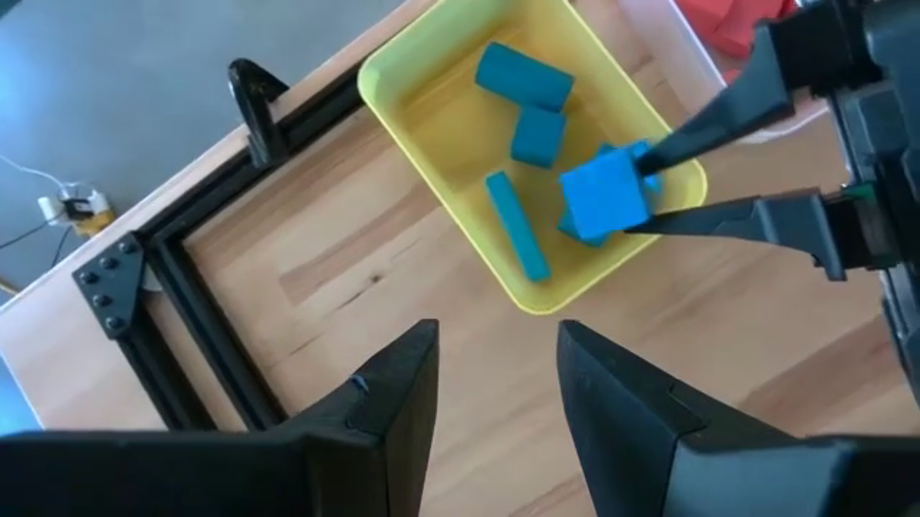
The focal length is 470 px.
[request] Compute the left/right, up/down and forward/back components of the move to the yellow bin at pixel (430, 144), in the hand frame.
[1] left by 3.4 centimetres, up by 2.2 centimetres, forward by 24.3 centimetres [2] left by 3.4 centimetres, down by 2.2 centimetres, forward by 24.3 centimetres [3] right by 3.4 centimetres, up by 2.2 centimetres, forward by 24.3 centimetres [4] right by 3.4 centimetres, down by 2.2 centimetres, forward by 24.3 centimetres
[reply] 1
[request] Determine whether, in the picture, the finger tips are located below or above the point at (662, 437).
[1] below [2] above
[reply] 2
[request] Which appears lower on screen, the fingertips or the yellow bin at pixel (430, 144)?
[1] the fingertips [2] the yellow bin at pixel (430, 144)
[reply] 1
